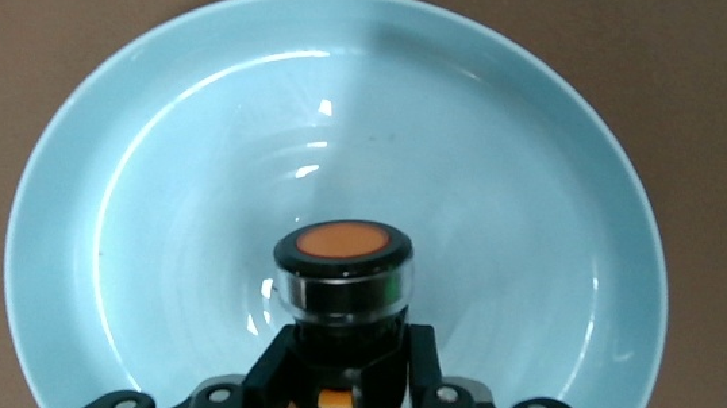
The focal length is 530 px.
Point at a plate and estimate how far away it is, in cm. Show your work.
Pixel: (269, 114)
Opposite edges: (15, 199), (654, 221)
Size in the image = √((654 − 15)² + (221 − 199)²) = 639 px
Physical size ≈ 17.0 cm
Distance = focal length × physical size ÷ size in the image = 530 × 17.0 ÷ 639 = 14.1 cm
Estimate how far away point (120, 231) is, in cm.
15.5
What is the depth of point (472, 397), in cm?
11.8
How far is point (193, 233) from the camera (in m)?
0.156
